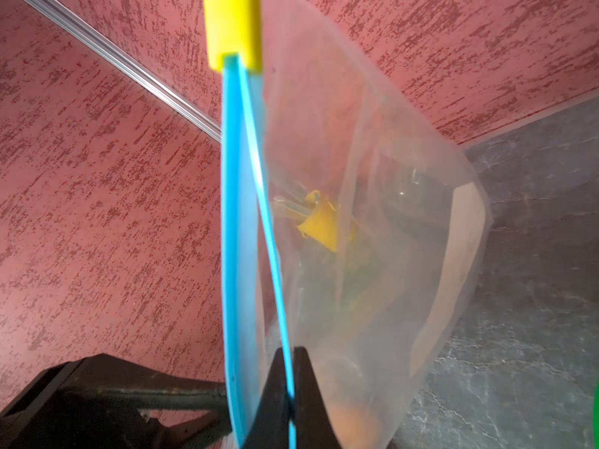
Query: Would pixel [467, 70] be more than 700 mm from the camera in this shot?
A. No
B. Yes
Result: A. No
Query: Would pixel [123, 188] be more than 900 mm from the camera in this shot?
A. Yes
B. No
Result: B. No
Query: Would pixel [560, 351] be more than 600 mm from the camera in this shot?
A. No
B. Yes
Result: A. No
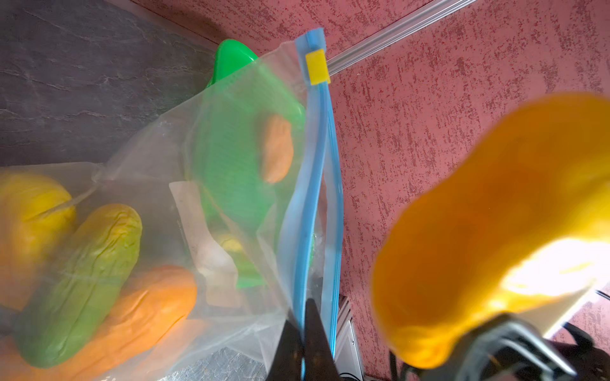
Query: Would pixel [357, 314] be more than 1000 mm from the camera in this shot?
A. No
B. Yes
Result: A. No
Query: Would pixel [345, 277] be more than 1000 mm from the camera in this shot?
A. No
B. Yes
Result: A. No
Query: Would pixel [357, 43] be more than 320 mm from the camera in this shot?
A. No
B. Yes
Result: B. Yes
